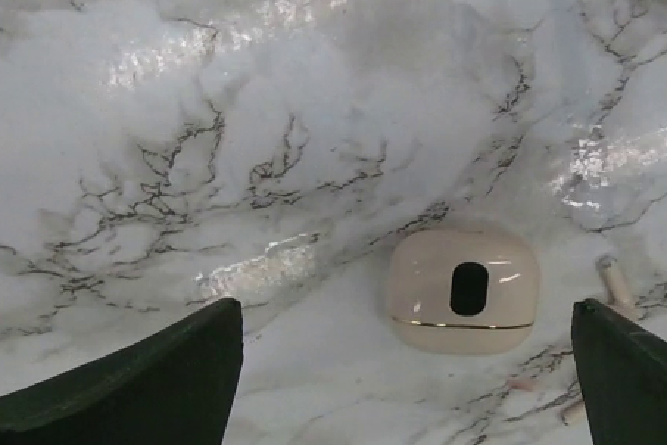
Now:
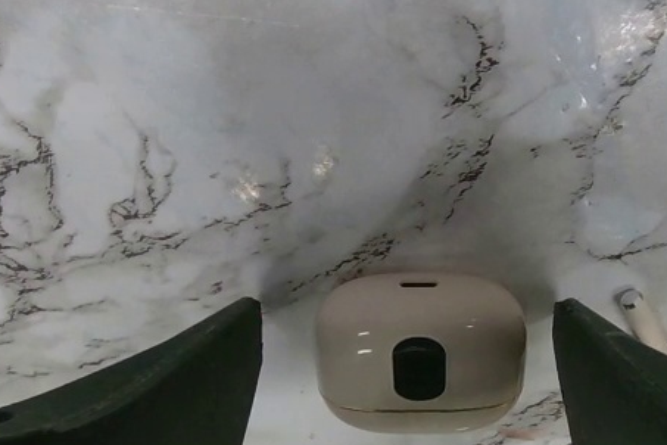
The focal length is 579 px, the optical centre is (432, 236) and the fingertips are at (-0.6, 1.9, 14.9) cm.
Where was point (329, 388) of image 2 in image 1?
[398, 307]
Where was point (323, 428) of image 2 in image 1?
[368, 372]
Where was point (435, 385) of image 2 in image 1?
[478, 302]
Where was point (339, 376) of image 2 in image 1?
[408, 295]
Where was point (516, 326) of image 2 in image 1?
[535, 265]
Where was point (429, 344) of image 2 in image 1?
[478, 268]
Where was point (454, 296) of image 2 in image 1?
[495, 240]
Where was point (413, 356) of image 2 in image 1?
[466, 277]
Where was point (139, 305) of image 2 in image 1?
[251, 250]
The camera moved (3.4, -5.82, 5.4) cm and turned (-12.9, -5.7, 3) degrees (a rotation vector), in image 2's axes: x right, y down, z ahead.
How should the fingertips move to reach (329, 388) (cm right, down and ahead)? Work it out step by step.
Match in image 1: (398, 307)
Lens distortion: small
Corrected for the turn = (398, 307) rotated by (12.9, 5.7, -3) degrees = (456, 176)
Parallax in y = 176 - 388 = -212 px
Pixels from centre = 176 - 236 = -60 px
Depth = (focal length * move down - pixels from centre * move ahead) / parallax = (579 * (-5.82) - (-60) * 5.4) / (-212) = (-3369.78 - (-324)) / (-212) = -3045.78 / (-212) = 14.4 cm
Right of the camera = (x - centre x) * depth / focal length = (329 - 432) * 14.4 / 579 = -2.6 cm
Down from the camera = (y - centre y) * depth / focal length = (388 - 236) * 14.4 / 579 = 3.8 cm
From the fingertips = (right, down, depth) - fingertips = (-2.6, 3.8, 14.4) - (-0.6, 1.9, 14.9) = (-2.0, 1.9, -0.5) cm
Between the fingers? yes
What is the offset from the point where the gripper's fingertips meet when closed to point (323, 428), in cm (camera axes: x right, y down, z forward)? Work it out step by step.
Match in image 1: (368, 372)
Lens distortion: small
Corrected for the turn = (368, 372) rotated by (12.9, 5.7, -3) degrees = (431, 240)
Parallax in y = 240 - 428 = -188 px
Pixels from centre = 240 - 236 = 4 px
Depth = (focal length * move down - pixels from centre * move ahead) / parallax = (579 * (-5.82) - 4 * 5.4) / (-188) = (-3369.78 - 21.6) / (-188) = -3391.38 / (-188) = 18.0 cm
Right of the camera = (x - centre x) * depth / focal length = (323 - 432) * 18.0 / 579 = -3.4 cm
Down from the camera = (y - centre y) * depth / focal length = (428 - 236) * 18.0 / 579 = 6.0 cm
From the fingertips = (right, down, depth) - fingertips = (-3.4, 6.0, 18.0) - (-0.6, 1.9, 14.9) = (-2.8, 4.1, 3.1) cm
Between the fingers? no
